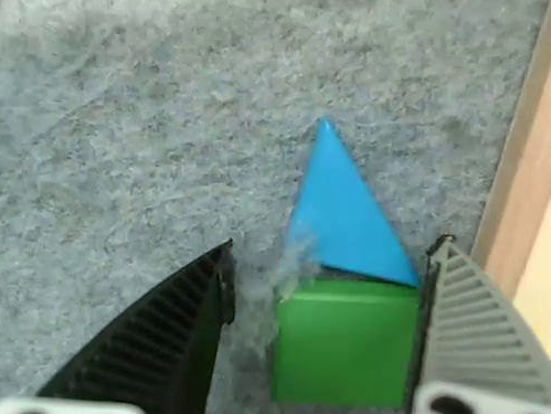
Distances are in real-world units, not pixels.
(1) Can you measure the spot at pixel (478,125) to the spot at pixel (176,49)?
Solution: 7.2 centimeters
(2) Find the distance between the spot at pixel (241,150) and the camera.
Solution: 11.9 centimeters
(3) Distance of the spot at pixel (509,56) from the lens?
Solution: 11.1 centimeters
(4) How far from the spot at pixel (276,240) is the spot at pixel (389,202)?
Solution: 3.0 centimeters
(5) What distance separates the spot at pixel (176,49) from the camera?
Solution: 11.0 centimeters
